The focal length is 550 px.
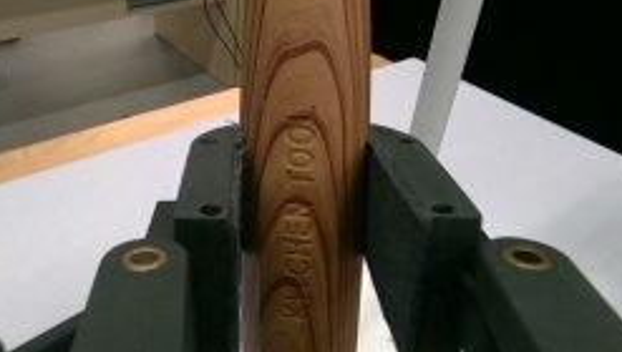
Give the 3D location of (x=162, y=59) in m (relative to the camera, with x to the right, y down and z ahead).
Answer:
(-0.560, -0.441, 1.989)

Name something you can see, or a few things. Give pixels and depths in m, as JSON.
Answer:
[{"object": "handle", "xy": [308, 152], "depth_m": 0.095}]

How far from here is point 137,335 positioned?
2.22 inches

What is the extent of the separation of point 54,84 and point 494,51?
137.5 cm

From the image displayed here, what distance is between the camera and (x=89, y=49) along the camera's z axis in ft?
6.551

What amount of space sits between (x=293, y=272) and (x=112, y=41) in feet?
7.193

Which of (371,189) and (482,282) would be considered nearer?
(482,282)

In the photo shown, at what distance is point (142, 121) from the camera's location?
564 mm

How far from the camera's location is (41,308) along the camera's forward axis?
1.126 feet

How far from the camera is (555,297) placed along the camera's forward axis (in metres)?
0.067

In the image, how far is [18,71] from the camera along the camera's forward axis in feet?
5.913

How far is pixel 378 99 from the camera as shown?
2.049 feet

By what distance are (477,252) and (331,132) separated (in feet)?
0.103

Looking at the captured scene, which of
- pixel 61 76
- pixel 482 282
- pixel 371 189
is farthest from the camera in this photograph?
pixel 61 76

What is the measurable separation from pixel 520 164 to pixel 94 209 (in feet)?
1.289

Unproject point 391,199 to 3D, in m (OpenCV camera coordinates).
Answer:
(0.012, 0.004, 0.089)

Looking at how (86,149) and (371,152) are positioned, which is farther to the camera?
(86,149)

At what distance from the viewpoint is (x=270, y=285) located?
101mm
